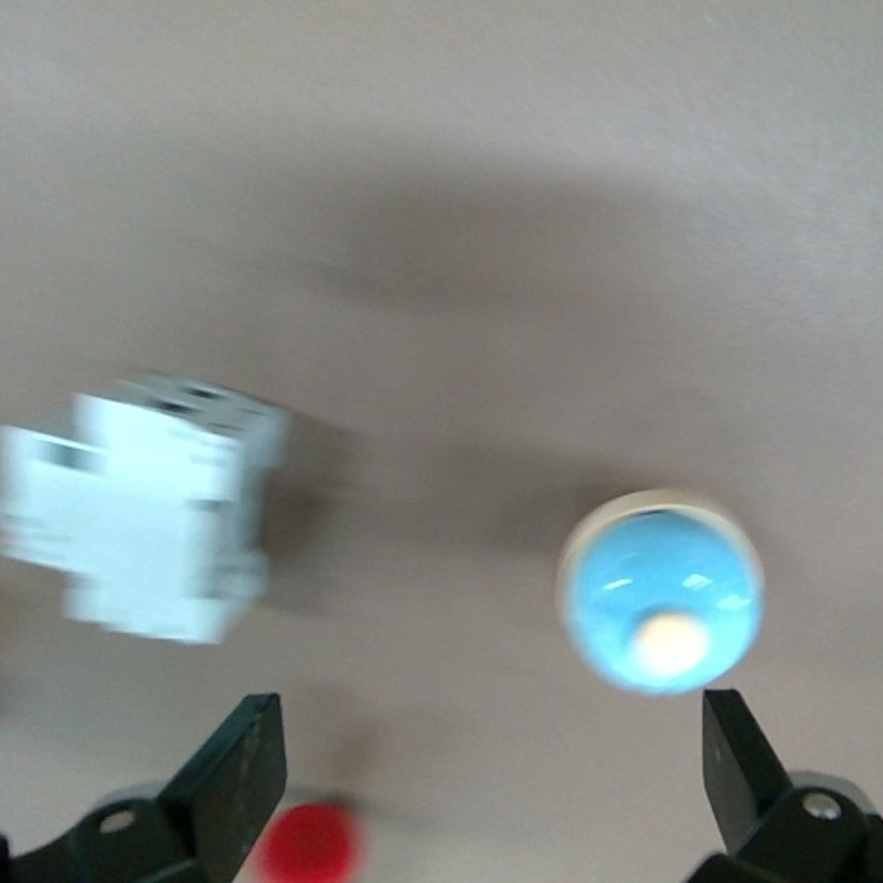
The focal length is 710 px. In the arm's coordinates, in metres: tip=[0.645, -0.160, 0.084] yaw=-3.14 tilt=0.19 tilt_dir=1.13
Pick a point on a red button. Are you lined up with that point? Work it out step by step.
Red button: pixel (311, 845)
Going straight down, the gripper lands at: (526, 547)
Error right in the picture ≈ -0.080 m
Error up in the picture ≈ -0.113 m
Picture right, in the arm's axes = (cos(yaw), sin(yaw)) = (cos(-3.14), sin(-3.14)) = (-1.000, -0.002)
Picture up, in the arm's axes = (-sin(yaw), cos(yaw)) = (0.002, -1.000)
Move = error right · picture right + error up · picture up = -0.080 · (-1.000, -0.002) + (-0.113) · (0.002, -1.000) = (0.080, 0.113) m
Target = tip + move = (0.645, -0.160) + (0.080, 0.113) = (0.725, -0.047) m
Distance to move = √(0.080² + 0.113²) = 0.138 m
Lined up (within 0.02 m)? 0.138 ≥ 0.02, so no
